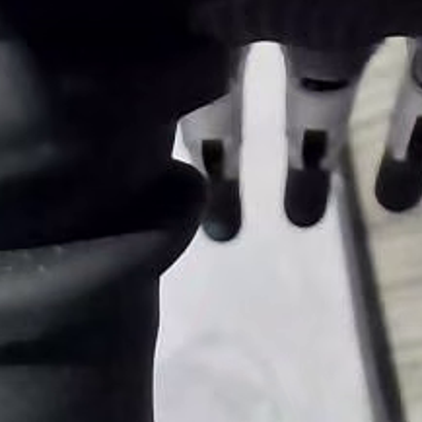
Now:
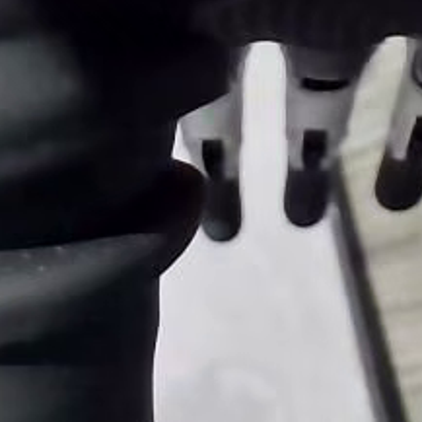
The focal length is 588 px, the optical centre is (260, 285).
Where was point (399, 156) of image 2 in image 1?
on the gripper
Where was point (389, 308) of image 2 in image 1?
[389, 284]
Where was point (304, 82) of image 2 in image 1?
on the gripper
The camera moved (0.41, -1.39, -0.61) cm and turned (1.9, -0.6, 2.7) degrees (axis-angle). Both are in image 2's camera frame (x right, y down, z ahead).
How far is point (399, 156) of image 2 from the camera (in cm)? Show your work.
In image 1: it moves with the camera, so can't triangulate
Depth by eye ≈ 15.4 cm
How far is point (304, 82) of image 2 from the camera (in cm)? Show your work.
In image 1: it moves with the camera, so can't triangulate
Depth by eye ≈ 11.8 cm
